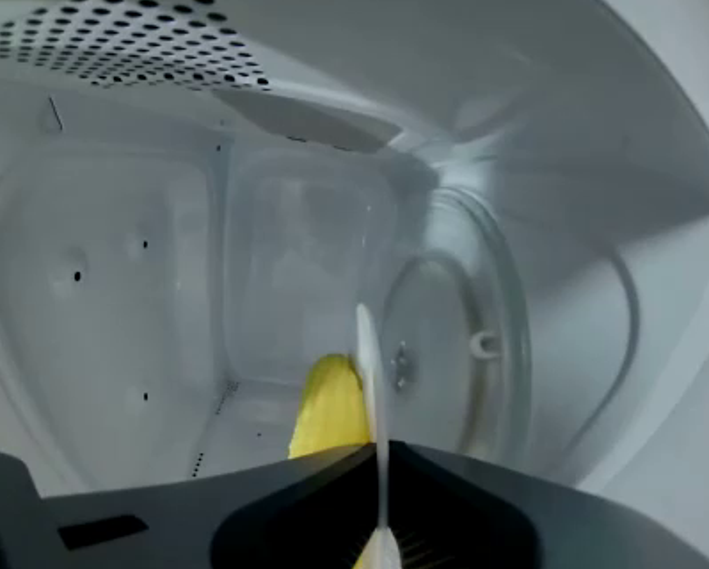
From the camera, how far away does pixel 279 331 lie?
1.026 ft

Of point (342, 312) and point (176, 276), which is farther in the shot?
point (342, 312)

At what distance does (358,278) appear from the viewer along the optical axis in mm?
296

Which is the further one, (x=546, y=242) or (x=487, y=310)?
(x=487, y=310)

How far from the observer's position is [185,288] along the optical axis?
23.9 cm

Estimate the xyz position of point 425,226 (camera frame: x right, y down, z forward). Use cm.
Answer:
(4.9, -4.1, 18.4)

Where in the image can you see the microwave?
(91,308)

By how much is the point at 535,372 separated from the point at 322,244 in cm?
23.9

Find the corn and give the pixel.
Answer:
(327, 408)

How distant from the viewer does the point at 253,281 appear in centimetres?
29.3

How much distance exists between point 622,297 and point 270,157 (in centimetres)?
28.3

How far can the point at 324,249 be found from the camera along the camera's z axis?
0.941ft

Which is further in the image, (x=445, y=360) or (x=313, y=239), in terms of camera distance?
(x=313, y=239)

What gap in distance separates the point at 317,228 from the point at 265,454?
0.792 ft

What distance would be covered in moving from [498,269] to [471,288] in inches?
0.78

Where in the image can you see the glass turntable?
(454, 333)

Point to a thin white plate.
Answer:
[368, 370]

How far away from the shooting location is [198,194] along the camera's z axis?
0.753 ft

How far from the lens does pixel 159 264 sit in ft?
0.648

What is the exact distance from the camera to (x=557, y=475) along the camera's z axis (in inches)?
2.43

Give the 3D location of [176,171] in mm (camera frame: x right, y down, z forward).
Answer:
(-145, -93, 197)
